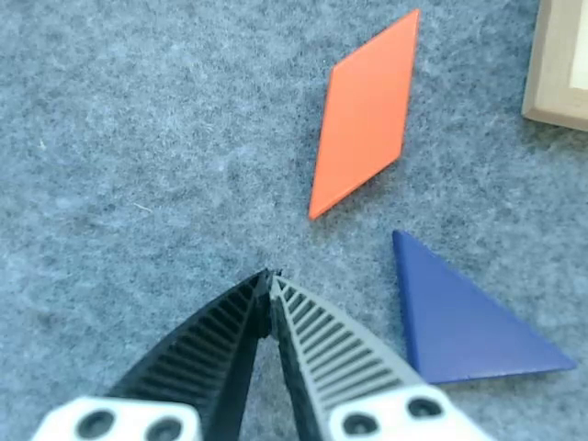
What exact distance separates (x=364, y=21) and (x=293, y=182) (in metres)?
0.06

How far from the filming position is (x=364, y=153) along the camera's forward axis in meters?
0.12

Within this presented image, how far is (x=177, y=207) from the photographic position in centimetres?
13.4

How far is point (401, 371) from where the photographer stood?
0.09 m

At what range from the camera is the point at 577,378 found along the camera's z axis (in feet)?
0.42

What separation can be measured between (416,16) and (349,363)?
0.10m

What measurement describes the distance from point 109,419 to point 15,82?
4.74 inches

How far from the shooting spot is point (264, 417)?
0.419ft

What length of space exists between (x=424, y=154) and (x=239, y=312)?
77 mm

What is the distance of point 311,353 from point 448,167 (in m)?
0.08

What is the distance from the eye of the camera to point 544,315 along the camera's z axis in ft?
0.42

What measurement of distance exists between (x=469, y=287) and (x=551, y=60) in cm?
7.4

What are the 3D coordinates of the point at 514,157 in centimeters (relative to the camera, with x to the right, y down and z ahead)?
(7.0, -2.0, 13.3)

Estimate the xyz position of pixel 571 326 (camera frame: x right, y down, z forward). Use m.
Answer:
(0.085, 0.033, 0.128)

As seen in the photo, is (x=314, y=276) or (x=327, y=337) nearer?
(x=327, y=337)

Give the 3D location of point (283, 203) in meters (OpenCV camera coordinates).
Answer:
(-0.004, -0.006, 0.133)

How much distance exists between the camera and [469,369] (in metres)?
0.12

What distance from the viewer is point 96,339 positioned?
0.13 m

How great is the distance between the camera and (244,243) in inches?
5.22

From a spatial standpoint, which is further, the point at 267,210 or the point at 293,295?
the point at 267,210

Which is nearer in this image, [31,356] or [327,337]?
[327,337]
